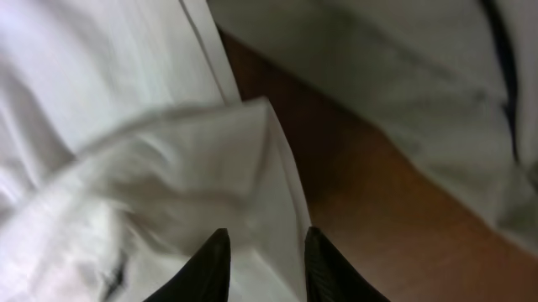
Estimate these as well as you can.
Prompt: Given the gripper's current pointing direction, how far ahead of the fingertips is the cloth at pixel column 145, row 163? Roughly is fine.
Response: approx. 5 cm

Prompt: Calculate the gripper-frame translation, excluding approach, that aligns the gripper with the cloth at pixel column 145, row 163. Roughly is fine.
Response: left by 6 cm and up by 1 cm

